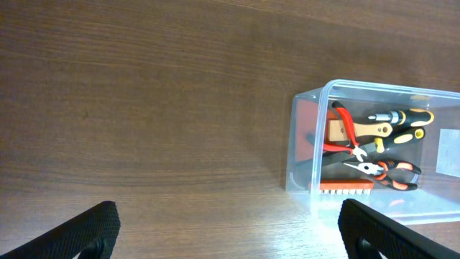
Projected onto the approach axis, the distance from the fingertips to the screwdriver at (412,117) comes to 30.0 centimetres.
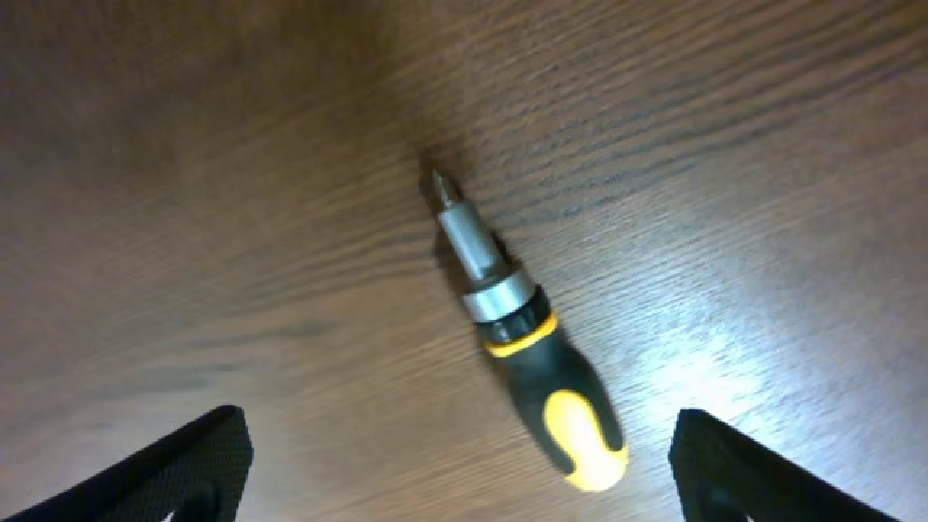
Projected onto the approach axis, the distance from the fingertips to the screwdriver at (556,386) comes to 4.7 centimetres.
